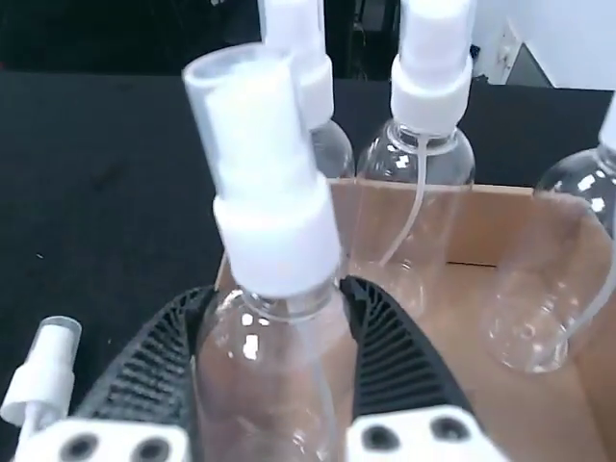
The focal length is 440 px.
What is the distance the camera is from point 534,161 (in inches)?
11.02

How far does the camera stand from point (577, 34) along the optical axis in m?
0.916

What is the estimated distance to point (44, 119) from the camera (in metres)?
0.310

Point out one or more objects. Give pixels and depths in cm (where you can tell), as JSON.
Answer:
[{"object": "box wall", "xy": [500, 226], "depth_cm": 21.5}, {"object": "held bottle", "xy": [259, 375]}]

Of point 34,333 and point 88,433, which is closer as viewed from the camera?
point 88,433

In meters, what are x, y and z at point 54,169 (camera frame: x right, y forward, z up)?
(-0.154, 0.273, 0.034)

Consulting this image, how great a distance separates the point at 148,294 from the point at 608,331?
19.9 cm

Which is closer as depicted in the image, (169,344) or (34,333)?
(169,344)

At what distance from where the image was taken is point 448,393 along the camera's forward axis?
0.086 metres

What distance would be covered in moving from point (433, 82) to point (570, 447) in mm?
149

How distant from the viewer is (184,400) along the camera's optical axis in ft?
0.284

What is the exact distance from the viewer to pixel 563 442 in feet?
0.555

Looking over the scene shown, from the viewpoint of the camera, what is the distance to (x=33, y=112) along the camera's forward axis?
0.317m

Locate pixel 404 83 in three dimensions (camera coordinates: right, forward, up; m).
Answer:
(0.031, 0.133, 0.043)

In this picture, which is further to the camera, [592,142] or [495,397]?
[592,142]

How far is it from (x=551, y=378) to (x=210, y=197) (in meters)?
0.191

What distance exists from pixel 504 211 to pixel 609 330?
0.065 meters

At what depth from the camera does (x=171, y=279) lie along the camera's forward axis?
0.218m
